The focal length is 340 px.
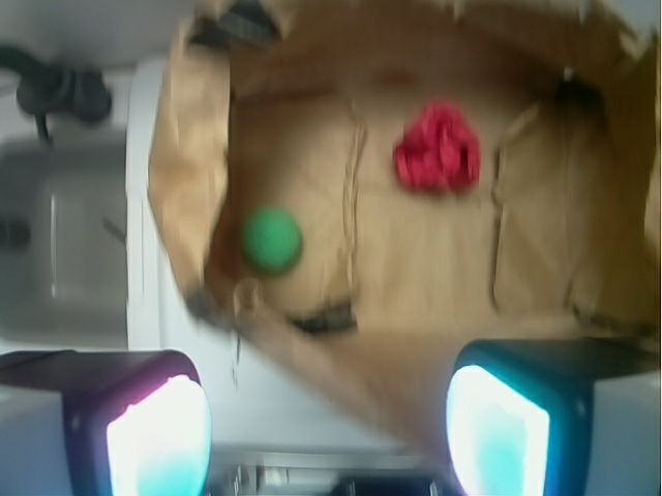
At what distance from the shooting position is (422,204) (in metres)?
0.243

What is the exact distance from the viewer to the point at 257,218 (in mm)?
237

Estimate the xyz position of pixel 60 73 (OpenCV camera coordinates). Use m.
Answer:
(-0.181, -0.128, 0.224)

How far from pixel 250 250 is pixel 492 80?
8.23 inches

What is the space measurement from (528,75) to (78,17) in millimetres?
314

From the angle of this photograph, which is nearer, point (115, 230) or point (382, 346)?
point (382, 346)

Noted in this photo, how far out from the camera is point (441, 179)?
8.31 inches

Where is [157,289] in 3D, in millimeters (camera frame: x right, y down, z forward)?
(-119, 28, 257)

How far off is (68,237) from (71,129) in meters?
0.095

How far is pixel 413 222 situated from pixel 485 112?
0.095m

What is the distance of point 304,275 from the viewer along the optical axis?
0.244m

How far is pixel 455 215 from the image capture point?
24.1 cm

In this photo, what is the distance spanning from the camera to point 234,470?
0.805 feet

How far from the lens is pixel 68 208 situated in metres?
0.296

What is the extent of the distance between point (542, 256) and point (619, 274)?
4.8 centimetres

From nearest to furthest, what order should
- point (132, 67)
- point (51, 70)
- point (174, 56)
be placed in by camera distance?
point (174, 56) → point (51, 70) → point (132, 67)

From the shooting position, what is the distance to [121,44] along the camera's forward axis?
0.241 m

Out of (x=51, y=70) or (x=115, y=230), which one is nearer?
(x=51, y=70)

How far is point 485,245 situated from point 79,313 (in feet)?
1.123

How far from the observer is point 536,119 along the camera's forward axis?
0.757 feet

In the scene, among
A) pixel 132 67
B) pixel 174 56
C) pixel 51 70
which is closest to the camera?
pixel 174 56

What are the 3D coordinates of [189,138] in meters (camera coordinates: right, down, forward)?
(-0.052, -0.048, 0.140)
